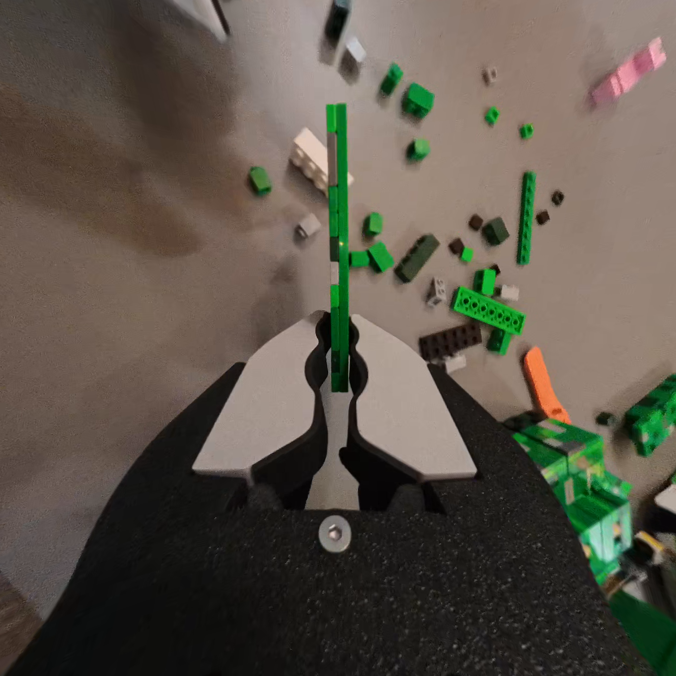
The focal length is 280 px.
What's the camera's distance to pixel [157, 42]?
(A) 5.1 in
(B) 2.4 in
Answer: A
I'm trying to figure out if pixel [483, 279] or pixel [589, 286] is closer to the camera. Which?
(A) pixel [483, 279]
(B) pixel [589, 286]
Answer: A
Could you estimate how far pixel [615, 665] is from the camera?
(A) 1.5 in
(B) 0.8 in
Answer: A
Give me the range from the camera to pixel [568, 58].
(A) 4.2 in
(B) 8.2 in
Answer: B
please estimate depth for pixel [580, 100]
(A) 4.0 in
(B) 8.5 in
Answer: B
